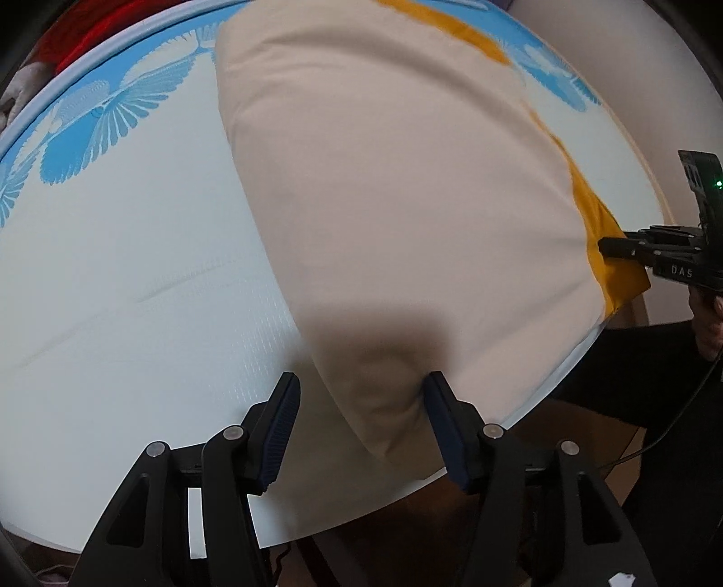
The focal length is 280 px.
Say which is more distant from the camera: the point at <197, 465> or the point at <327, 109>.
The point at <327, 109>.
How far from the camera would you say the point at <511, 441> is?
6.9 cm.
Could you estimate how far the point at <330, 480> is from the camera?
15.4 cm.
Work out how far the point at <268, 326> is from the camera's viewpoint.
16.5 cm.
